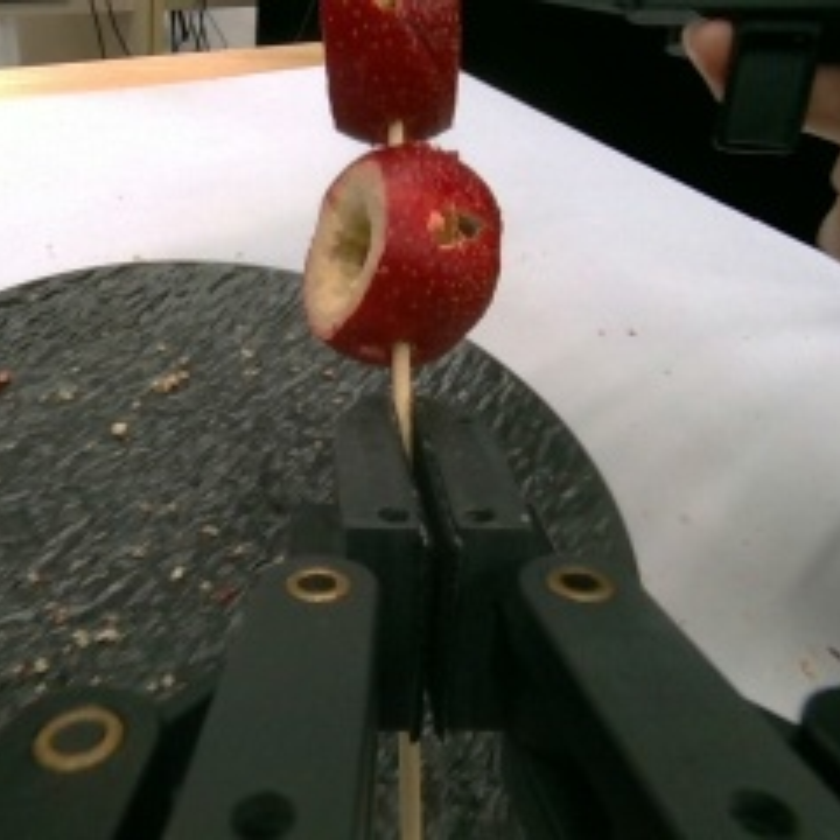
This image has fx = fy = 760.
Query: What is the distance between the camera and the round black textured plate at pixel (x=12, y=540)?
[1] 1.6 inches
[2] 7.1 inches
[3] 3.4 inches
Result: 2
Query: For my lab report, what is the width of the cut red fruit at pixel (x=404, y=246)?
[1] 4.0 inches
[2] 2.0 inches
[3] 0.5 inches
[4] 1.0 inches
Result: 4
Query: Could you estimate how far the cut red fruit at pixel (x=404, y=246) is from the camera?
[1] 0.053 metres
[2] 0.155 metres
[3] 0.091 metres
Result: 3
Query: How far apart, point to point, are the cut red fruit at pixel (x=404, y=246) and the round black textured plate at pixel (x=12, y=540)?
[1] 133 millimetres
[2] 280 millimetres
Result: 1
